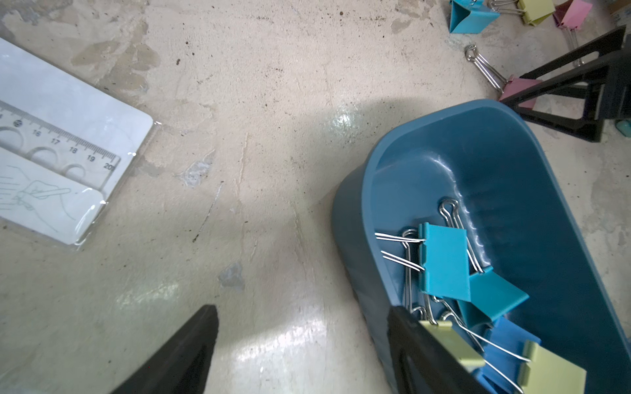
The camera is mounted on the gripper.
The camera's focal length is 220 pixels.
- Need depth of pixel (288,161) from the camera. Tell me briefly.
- The distance from the camera to pixel (288,161) is 6.6 in.
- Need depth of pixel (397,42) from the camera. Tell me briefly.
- The distance from the camera to pixel (397,42) is 8.8 in.
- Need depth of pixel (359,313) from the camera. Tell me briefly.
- The distance from the camera to pixel (359,313) is 6.4 in.
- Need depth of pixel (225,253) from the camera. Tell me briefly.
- The distance from the camera to pixel (225,253) is 5.7 in.
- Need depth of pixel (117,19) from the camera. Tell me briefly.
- The distance from the camera to pixel (117,19) is 5.9 in.
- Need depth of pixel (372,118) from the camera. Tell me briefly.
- The distance from the camera to pixel (372,118) is 7.8 in.
